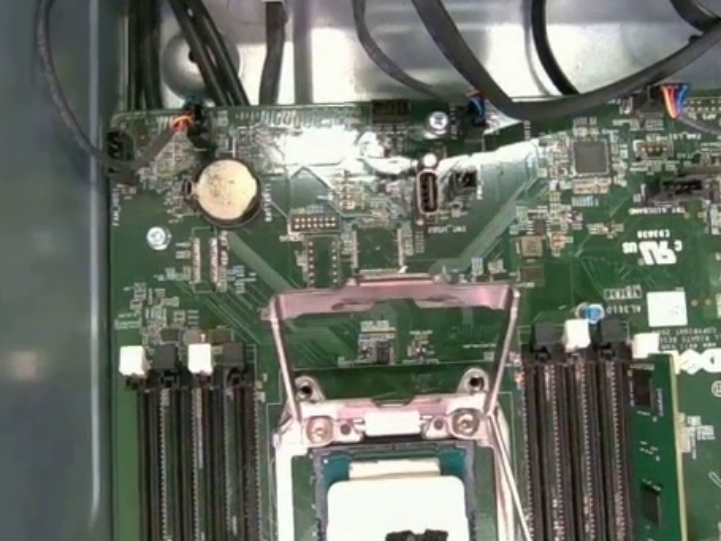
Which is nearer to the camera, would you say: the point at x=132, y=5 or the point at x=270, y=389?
point at x=270, y=389

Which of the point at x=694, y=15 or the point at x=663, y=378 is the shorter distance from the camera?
point at x=663, y=378

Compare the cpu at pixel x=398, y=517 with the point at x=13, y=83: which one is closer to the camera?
point at x=13, y=83

